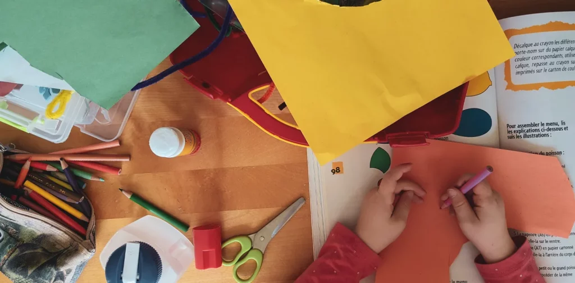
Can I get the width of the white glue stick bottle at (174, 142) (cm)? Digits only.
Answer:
3.5
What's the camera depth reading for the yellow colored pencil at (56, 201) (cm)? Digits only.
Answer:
57.0
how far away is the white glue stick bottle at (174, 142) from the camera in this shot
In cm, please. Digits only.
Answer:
51.5
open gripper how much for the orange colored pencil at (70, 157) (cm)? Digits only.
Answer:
0.8
